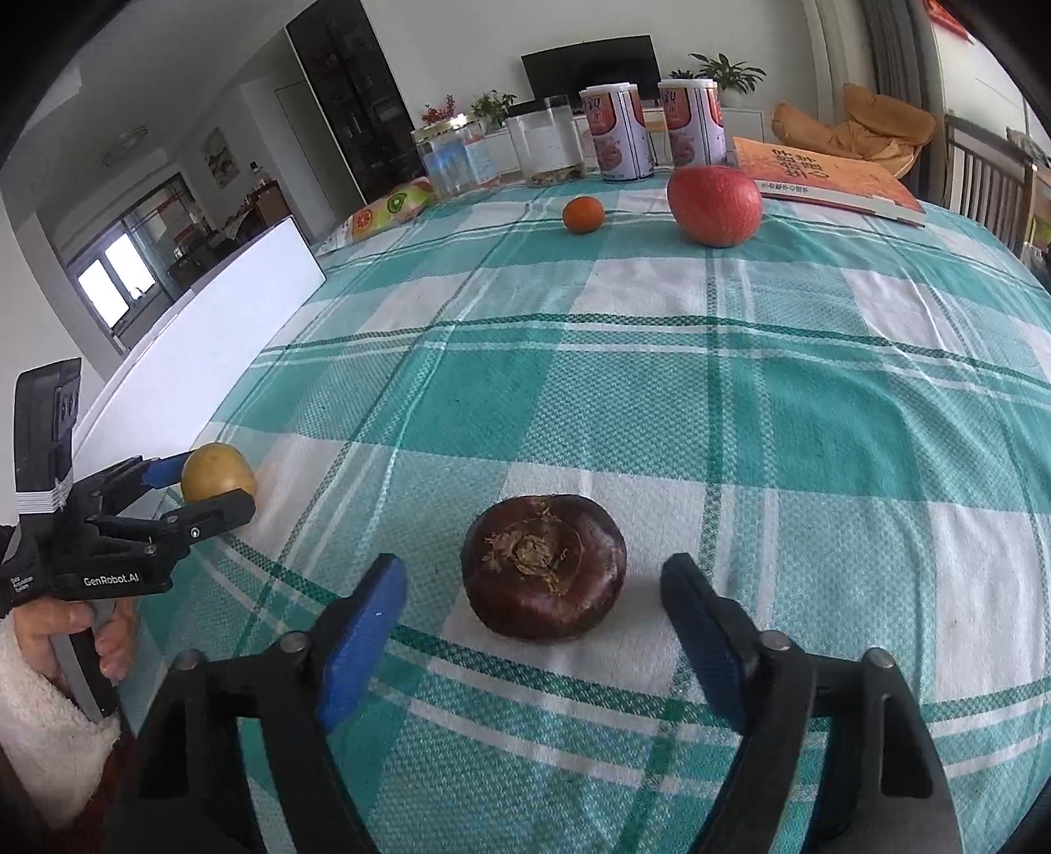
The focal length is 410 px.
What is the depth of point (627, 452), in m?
0.15
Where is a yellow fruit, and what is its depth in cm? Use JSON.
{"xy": [217, 470], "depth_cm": 17.4}
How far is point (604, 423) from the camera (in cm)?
16.5
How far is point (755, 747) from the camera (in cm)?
4.2
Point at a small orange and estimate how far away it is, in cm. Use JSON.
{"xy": [585, 211], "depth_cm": 27.9}
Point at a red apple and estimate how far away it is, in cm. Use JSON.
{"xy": [716, 203], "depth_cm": 20.2}
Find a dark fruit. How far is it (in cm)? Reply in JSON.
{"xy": [542, 561], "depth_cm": 10.7}
